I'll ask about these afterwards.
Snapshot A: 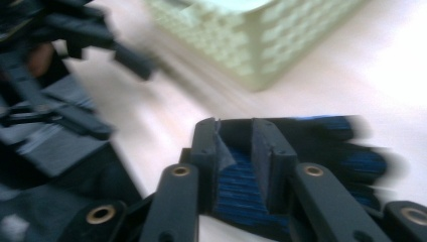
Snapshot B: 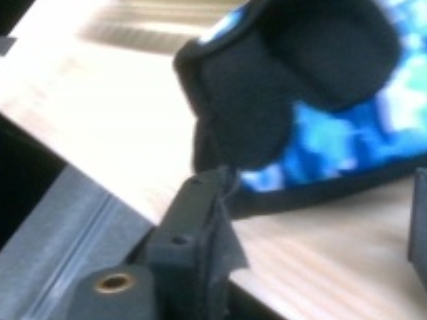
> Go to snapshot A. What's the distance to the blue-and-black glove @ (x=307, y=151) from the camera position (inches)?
5.5 in
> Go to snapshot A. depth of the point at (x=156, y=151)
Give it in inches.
7.2 in
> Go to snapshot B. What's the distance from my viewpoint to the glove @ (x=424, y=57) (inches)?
4.5 in
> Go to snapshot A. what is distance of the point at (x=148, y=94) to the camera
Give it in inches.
8.7 in
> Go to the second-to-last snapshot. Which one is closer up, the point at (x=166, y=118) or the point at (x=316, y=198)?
the point at (x=316, y=198)
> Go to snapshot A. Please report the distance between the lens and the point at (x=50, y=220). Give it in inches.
9.7 in
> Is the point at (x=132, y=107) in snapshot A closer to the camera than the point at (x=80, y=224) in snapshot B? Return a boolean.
true
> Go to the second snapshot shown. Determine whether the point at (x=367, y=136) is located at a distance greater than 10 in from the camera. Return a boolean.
false
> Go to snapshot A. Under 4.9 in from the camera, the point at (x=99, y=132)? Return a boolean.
false
